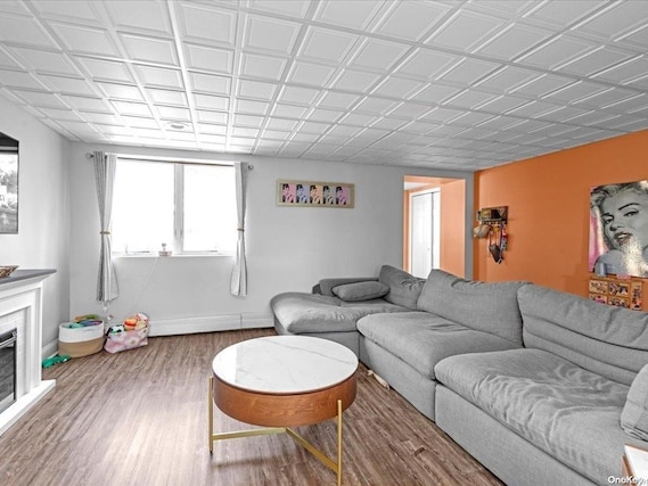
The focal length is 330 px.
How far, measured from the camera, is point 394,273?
181 inches

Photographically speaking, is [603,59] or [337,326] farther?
[337,326]

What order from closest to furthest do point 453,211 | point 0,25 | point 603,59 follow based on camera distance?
point 0,25 < point 603,59 < point 453,211

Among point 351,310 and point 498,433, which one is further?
point 351,310

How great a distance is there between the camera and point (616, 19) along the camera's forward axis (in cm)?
176

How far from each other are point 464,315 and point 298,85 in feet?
7.97

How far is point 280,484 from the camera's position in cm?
167

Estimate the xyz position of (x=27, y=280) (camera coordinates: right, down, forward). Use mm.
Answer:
(-2155, 273, 2298)

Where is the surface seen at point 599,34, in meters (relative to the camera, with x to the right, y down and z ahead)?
(1.50, -1.14, 1.89)

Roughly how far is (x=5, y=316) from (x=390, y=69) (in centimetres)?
311

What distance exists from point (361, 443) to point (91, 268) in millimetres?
3722

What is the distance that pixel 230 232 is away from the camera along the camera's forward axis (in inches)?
178

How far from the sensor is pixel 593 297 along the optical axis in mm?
3899

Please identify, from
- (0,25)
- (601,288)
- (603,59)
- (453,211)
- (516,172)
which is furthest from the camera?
(453,211)

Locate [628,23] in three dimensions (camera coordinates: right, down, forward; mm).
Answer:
(1570, -1139, 1798)

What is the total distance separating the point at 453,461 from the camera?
1909 millimetres

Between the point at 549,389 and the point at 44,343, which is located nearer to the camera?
the point at 549,389

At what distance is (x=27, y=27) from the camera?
5.55ft

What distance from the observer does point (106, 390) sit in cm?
263

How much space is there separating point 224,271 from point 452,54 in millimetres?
3546

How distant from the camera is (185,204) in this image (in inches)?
170

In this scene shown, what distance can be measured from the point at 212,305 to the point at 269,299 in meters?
0.77

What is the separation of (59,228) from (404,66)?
3.90 metres
